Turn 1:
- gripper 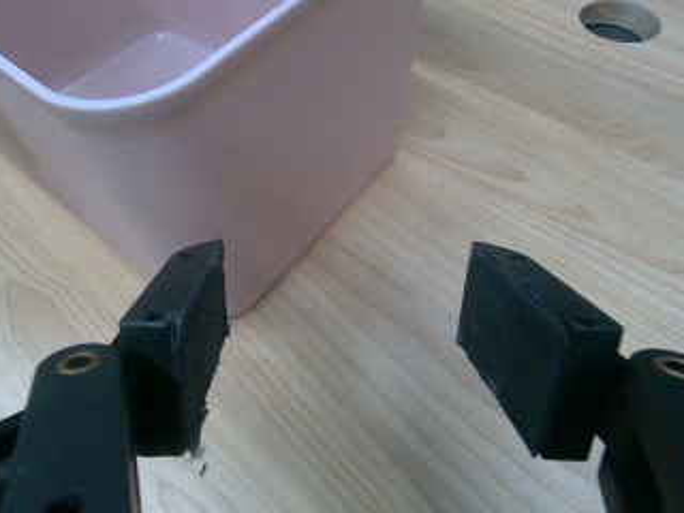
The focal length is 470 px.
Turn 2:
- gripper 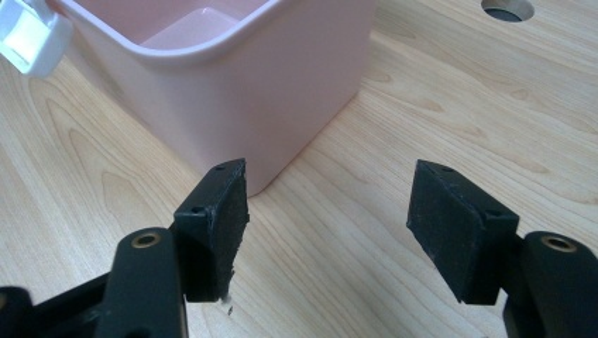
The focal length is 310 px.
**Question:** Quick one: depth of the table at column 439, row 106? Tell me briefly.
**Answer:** Roughly 24.9 cm.

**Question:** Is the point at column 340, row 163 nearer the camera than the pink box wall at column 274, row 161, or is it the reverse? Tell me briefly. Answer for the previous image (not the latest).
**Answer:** The pink box wall at column 274, row 161 is the nearer one.

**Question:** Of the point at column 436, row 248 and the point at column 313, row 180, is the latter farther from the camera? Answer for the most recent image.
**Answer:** Yes

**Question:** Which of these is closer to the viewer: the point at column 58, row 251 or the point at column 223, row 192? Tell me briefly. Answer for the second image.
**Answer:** The point at column 223, row 192.

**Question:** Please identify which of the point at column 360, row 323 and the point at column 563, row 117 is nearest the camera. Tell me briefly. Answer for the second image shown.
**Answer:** The point at column 360, row 323, by the look of it.

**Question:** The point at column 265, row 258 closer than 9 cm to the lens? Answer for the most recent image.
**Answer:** No

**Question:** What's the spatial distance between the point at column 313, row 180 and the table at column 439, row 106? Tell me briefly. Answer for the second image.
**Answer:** approx 12.3 cm

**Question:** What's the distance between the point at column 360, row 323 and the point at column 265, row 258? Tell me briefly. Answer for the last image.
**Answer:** Around 6.6 cm, point to point.

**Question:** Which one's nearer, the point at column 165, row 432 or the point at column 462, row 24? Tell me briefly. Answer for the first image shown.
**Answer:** The point at column 165, row 432 is closer.

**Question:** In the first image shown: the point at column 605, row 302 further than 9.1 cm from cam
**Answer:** Yes

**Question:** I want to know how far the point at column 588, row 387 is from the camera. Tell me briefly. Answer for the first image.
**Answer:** The point at column 588, row 387 sits about 7.4 cm away.

